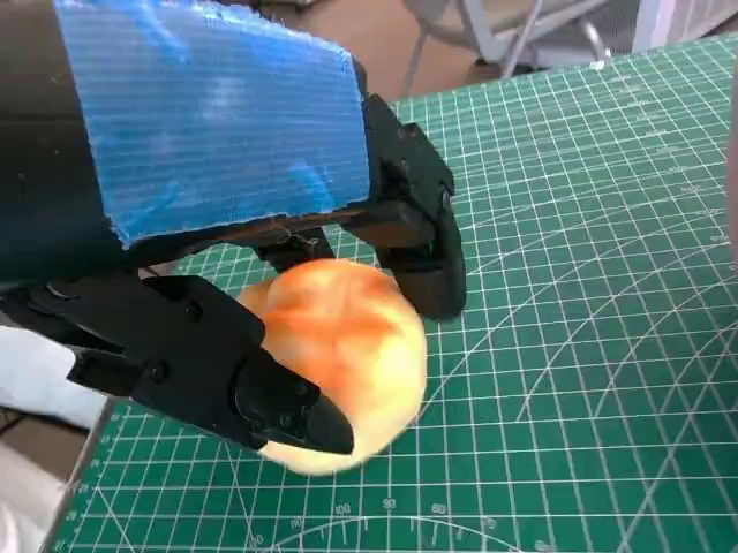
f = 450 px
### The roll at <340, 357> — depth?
Looks like 13.9cm.

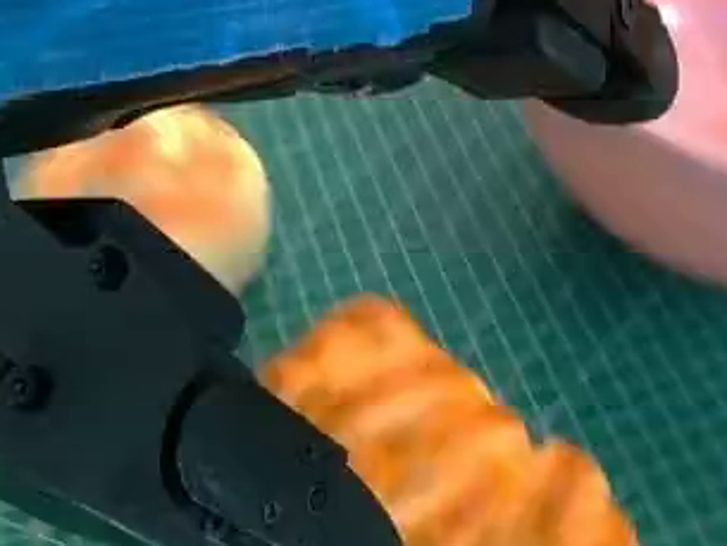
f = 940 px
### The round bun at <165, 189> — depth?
Looks like 29.0cm.

